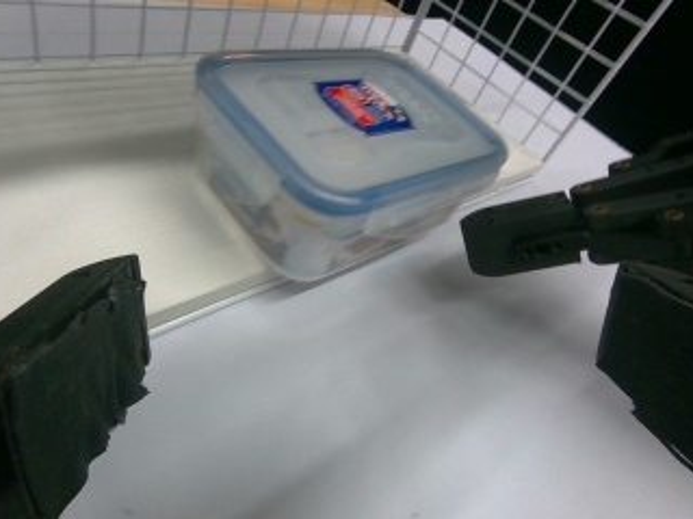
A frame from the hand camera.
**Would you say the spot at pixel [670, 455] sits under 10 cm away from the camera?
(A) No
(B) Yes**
A

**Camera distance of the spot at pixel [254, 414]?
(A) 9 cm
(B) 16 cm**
B

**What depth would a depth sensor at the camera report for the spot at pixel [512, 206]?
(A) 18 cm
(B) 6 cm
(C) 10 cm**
A

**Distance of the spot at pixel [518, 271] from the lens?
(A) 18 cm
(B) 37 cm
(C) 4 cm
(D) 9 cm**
A

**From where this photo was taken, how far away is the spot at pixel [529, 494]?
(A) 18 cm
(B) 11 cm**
A

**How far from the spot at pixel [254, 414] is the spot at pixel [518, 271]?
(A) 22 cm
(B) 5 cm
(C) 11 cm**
C

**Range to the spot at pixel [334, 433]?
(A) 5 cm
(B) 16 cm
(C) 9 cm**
B

